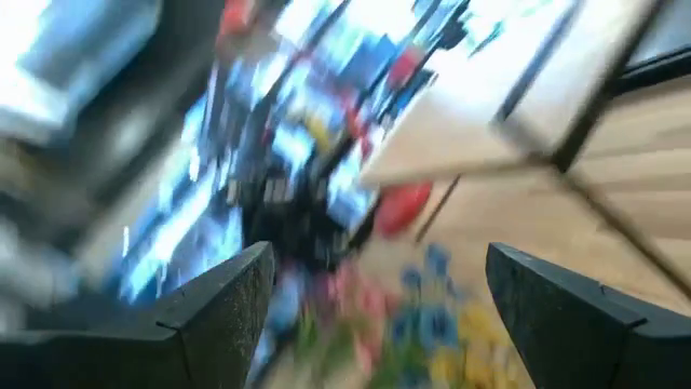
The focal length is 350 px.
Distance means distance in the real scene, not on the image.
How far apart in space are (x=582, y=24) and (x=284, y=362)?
2.414 feet

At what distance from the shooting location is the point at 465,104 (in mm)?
326

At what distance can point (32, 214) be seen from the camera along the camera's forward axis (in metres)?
1.92

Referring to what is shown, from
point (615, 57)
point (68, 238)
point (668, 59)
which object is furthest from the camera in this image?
point (68, 238)

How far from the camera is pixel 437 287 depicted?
0.45m

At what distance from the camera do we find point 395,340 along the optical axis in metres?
0.45

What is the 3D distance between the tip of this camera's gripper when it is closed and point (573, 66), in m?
0.17

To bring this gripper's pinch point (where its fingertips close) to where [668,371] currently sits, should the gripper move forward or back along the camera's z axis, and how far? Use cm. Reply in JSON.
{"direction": "back", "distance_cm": 5.6}

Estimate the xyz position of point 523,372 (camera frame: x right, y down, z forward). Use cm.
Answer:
(14.0, 14.0, 27.6)

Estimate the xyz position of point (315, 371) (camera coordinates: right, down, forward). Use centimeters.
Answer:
(-5.1, 29.2, 58.2)

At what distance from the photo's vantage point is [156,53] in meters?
2.41

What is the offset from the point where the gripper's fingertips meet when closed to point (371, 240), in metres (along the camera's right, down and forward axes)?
(0.044, 0.080, 0.660)

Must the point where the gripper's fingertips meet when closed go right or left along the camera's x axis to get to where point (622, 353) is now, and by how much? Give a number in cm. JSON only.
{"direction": "right", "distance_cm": 3.7}

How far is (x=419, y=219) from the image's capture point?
63.1cm

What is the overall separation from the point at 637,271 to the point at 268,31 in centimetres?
163.5

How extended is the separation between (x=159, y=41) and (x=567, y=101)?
9.294 ft

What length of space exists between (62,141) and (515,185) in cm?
263.5

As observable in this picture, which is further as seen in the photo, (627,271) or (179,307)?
(627,271)

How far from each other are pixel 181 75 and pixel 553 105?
269.2 cm

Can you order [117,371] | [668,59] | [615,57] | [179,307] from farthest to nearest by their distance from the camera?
[668,59] → [615,57] → [179,307] → [117,371]

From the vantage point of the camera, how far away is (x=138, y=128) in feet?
7.55

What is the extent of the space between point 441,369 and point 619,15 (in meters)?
0.32

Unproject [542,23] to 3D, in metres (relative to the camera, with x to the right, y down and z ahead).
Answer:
(0.164, -0.144, 0.292)

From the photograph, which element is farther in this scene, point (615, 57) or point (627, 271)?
point (627, 271)

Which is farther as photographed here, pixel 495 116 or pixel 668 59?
pixel 668 59

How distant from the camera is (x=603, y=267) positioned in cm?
27.8

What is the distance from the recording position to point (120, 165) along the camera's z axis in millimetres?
2151
